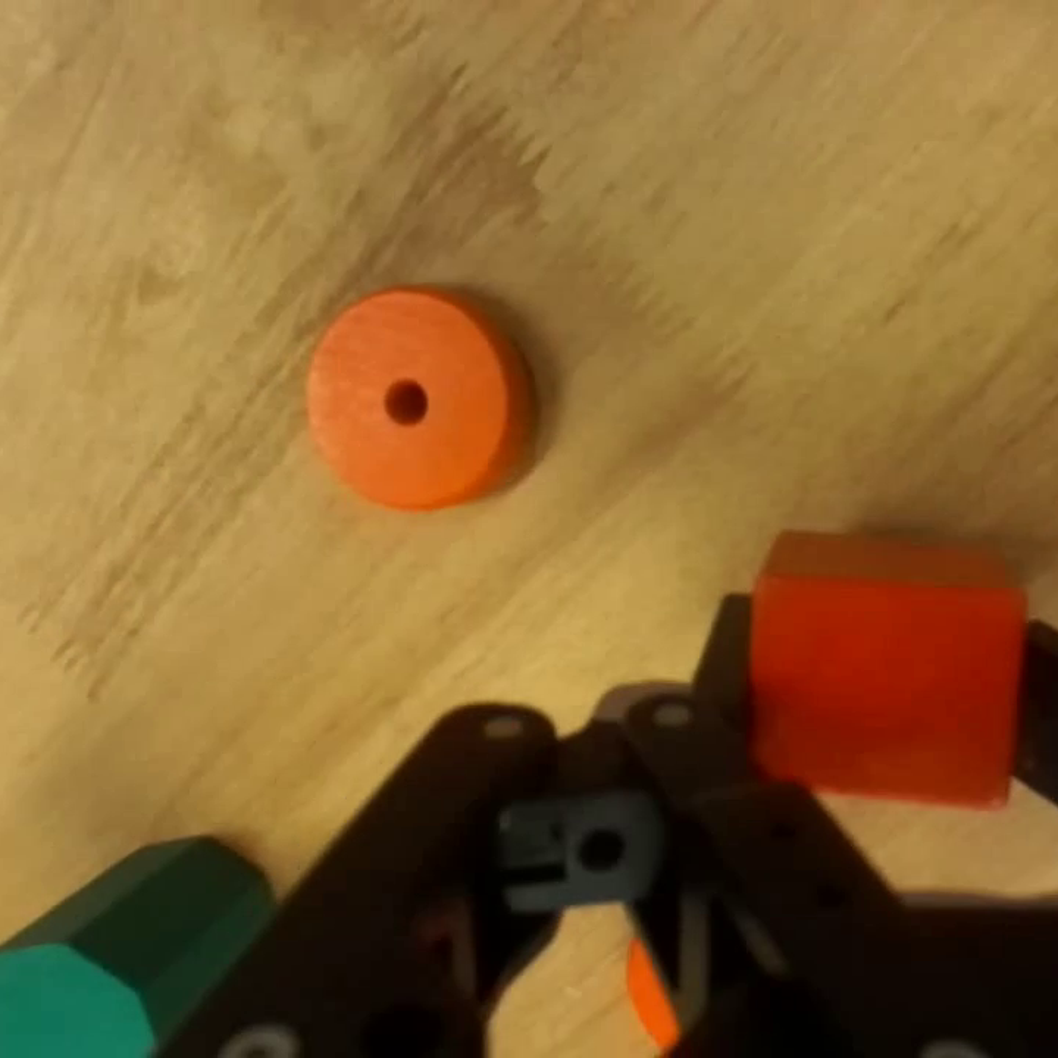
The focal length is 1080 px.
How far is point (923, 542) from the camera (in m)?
0.176
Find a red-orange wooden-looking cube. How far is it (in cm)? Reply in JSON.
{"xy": [889, 701], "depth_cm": 13.6}
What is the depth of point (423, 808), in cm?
10.5
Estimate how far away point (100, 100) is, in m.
0.187
